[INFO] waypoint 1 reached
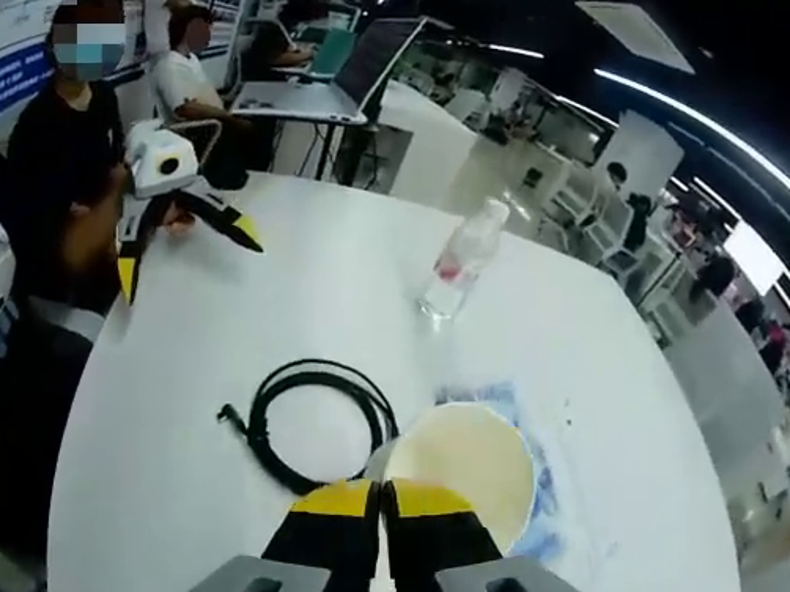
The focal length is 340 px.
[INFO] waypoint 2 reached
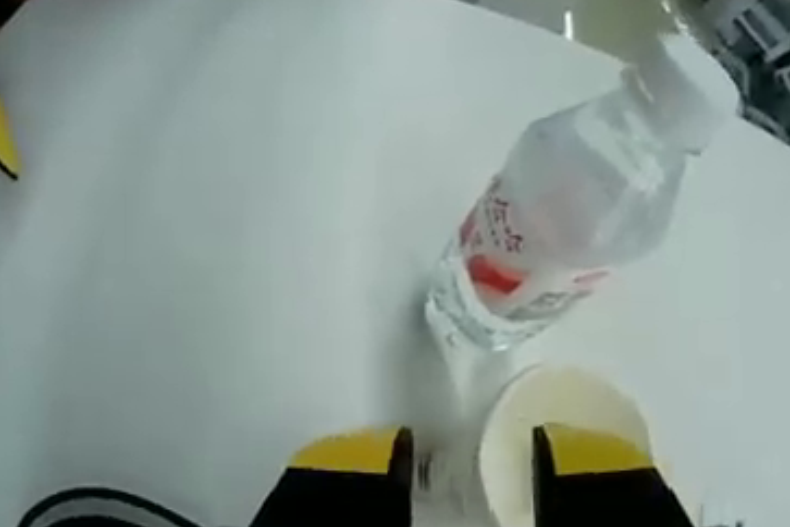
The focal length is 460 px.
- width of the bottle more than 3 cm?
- yes
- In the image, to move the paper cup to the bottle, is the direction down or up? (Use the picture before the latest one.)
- up
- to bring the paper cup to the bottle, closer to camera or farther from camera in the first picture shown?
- farther
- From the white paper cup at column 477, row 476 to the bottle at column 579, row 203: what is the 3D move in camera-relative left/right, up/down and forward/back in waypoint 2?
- right: 3.2 cm, then up: 8.1 cm, then forward: 1.6 cm
